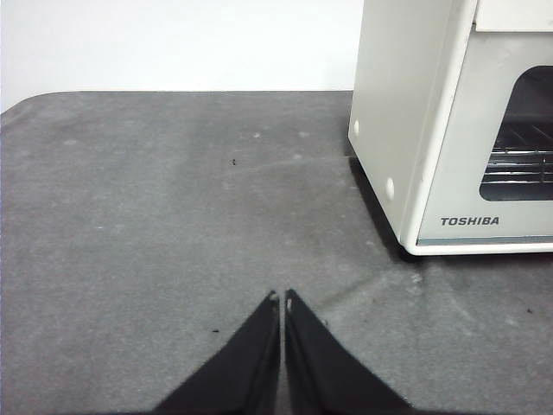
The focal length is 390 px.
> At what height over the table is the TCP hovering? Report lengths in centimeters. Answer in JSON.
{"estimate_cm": 11.9}
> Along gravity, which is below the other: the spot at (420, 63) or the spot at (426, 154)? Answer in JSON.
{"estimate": "spot at (426, 154)"}
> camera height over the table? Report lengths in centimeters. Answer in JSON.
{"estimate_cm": 21.2}
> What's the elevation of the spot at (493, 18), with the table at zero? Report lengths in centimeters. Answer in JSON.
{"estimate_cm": 18.4}
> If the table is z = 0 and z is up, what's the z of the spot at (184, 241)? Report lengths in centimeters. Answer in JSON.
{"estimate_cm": 0.0}
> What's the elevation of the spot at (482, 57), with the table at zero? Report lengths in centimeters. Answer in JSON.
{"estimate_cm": 16.4}
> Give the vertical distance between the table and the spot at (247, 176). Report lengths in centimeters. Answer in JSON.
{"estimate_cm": 0.0}
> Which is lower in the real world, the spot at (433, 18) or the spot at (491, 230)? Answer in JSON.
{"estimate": "spot at (491, 230)"}
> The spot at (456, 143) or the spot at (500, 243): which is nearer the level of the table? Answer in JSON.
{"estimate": "spot at (500, 243)"}
